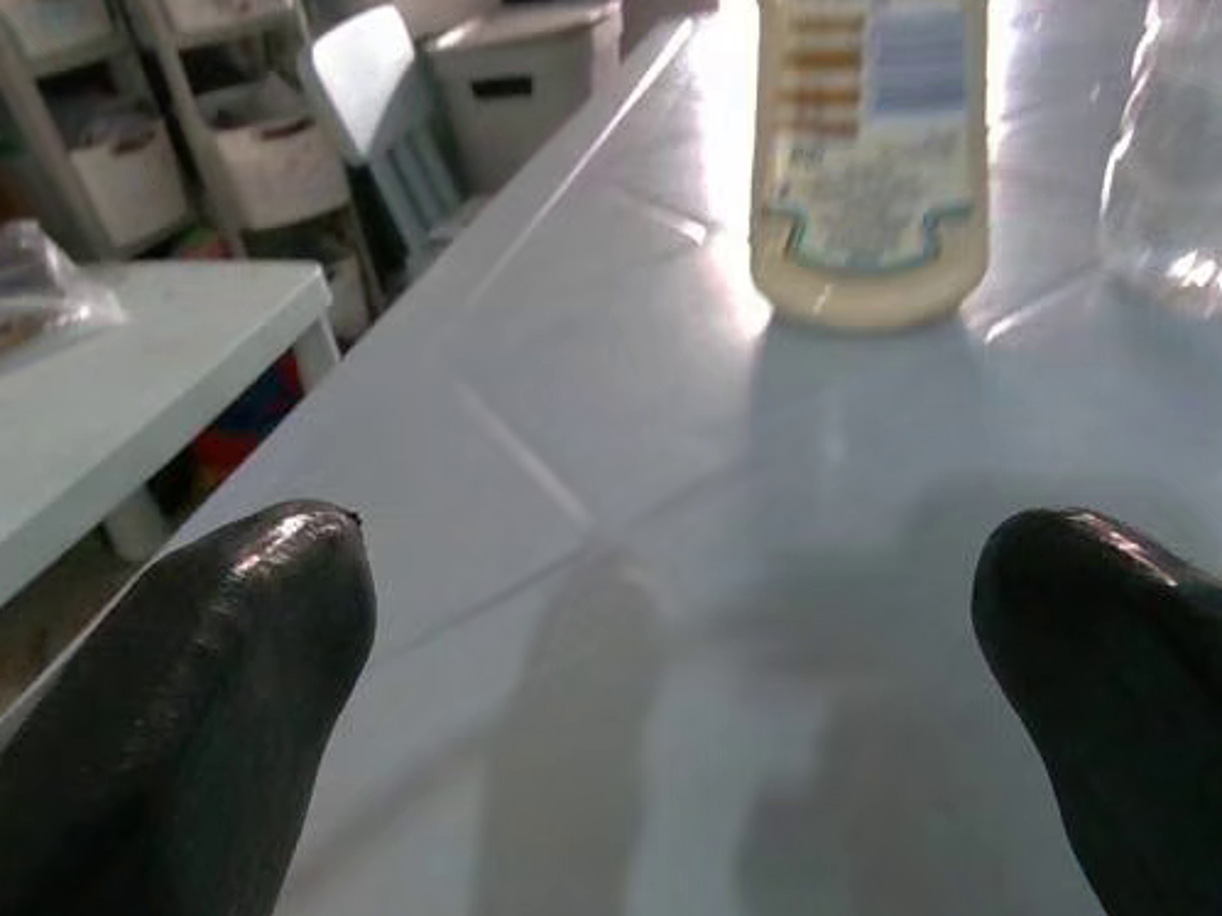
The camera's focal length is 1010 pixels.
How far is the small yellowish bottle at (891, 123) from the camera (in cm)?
23.5
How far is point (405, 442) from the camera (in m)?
0.238
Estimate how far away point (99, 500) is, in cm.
80.5
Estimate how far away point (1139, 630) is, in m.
0.078
